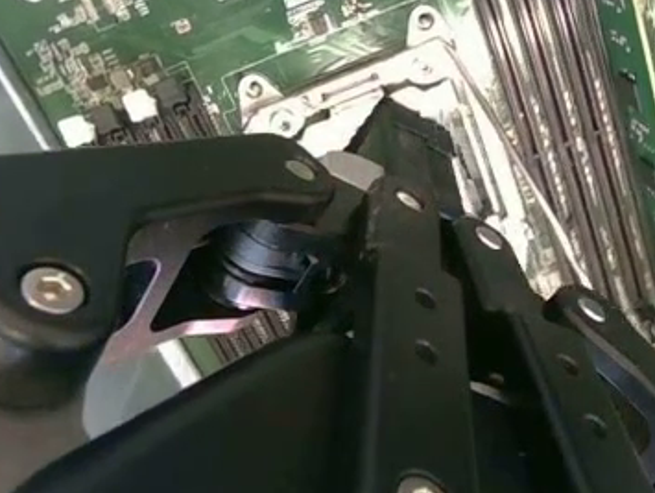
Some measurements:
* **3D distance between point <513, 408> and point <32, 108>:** 19 cm
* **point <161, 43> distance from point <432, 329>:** 16 cm
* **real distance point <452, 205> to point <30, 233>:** 8 cm
